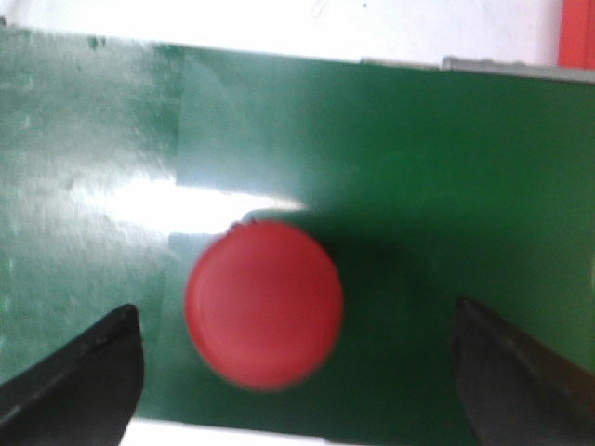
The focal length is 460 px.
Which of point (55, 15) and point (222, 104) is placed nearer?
point (222, 104)

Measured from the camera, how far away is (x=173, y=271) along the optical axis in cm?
18.4

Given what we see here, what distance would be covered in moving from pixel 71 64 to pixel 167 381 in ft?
0.437

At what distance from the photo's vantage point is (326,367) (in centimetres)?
18.3

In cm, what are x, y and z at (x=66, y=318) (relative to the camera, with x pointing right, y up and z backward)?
(-9.0, -4.2, -18.3)

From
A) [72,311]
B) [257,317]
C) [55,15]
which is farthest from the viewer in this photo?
[55,15]

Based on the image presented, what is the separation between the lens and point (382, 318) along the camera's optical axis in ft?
0.604

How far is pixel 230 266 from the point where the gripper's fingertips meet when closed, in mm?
30

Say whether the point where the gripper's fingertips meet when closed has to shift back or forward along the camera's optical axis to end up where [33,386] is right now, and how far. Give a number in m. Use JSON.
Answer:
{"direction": "back", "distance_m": 0.040}

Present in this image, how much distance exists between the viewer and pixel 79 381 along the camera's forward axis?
0.083 meters

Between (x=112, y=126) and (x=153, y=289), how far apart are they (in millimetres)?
68

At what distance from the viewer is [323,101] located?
18.8 centimetres

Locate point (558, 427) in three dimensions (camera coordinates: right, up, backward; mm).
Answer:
(42, -34, -73)

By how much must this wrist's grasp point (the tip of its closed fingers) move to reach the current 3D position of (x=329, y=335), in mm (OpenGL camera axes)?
(7, -3, -12)

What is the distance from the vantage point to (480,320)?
0.329ft

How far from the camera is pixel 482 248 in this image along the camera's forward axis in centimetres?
18.6

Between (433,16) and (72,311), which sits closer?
(72,311)

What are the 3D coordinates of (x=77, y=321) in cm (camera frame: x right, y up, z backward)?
(-8.6, -4.3, -18.3)

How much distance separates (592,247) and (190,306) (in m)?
0.161

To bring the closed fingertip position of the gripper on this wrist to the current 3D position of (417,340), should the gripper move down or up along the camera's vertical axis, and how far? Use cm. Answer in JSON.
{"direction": "down", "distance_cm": 1.9}

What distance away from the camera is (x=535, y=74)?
7.42 inches

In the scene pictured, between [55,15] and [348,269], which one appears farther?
[55,15]

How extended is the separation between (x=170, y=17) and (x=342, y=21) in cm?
9.7

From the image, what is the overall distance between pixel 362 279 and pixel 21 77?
6.31 inches

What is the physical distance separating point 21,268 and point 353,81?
153mm

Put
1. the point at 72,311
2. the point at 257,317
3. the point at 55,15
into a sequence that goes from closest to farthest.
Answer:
the point at 257,317
the point at 72,311
the point at 55,15

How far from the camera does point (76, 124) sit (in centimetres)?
18.7
